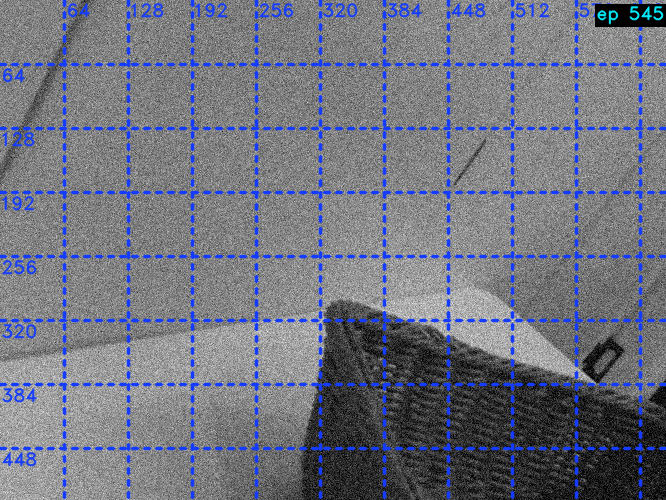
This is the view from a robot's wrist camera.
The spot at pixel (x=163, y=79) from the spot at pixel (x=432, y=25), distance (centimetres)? Close to 18.9 cm.
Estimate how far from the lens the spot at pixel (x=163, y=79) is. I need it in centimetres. Approximately 43.1 cm.
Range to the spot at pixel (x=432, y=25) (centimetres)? Depth: 55.1 cm.
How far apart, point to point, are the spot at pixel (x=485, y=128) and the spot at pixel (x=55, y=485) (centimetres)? That's roughly 40.1 cm.
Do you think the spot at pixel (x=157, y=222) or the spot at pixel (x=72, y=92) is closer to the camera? I'd say the spot at pixel (x=72, y=92).
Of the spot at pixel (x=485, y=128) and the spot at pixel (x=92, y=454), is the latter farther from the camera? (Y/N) N
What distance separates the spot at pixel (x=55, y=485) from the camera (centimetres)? Its depth is about 44.5 cm.
